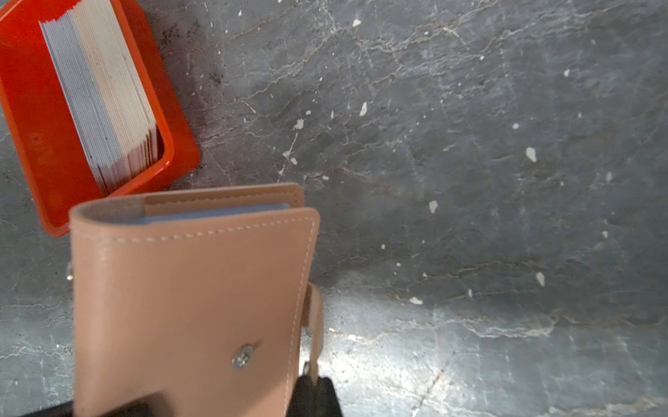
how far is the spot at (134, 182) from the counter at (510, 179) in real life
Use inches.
7.5 inches.
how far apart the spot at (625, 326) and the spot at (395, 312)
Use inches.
4.0 inches.
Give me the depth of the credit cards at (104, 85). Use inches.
6.2 inches.
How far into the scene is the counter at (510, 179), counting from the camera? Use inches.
6.2 inches.
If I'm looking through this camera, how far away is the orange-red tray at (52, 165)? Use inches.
7.0 inches.
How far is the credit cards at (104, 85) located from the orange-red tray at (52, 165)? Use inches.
2.6 inches.
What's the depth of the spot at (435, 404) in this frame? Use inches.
6.4 inches.
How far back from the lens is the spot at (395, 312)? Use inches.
6.5 inches.
